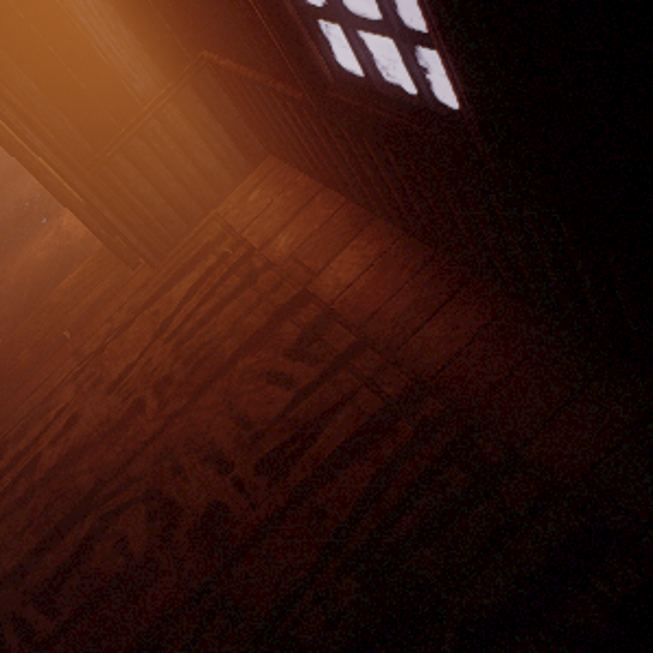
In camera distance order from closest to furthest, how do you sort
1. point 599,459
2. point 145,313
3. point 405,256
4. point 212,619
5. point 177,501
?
point 599,459 → point 212,619 → point 177,501 → point 405,256 → point 145,313

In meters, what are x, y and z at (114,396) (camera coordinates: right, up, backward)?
(-1.29, -0.42, -4.07)

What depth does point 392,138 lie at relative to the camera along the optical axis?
2.81m

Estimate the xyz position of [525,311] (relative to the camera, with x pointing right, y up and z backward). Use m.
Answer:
(0.84, 0.07, -3.27)

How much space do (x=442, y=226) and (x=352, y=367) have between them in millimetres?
778

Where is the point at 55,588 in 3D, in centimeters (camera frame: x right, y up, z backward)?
(-141, -136, -346)

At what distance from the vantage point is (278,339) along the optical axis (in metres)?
3.74

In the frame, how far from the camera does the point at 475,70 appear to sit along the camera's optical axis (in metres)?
2.04

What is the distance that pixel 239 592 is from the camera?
303 centimetres

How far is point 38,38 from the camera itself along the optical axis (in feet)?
11.6

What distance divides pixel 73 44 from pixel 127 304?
5.44 ft

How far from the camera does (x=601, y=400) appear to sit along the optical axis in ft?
9.57

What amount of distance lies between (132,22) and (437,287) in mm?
2240

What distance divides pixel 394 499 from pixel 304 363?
871 mm

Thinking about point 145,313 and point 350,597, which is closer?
point 350,597

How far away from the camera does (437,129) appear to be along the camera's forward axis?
8.43ft

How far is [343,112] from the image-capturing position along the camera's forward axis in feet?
9.80

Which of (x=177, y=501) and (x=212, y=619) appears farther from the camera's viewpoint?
(x=177, y=501)

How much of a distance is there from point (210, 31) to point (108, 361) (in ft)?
6.75

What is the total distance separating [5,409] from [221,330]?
1761mm

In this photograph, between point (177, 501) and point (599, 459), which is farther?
point (177, 501)

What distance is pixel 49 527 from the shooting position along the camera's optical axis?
3.72 m

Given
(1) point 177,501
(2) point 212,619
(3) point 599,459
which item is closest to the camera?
(3) point 599,459
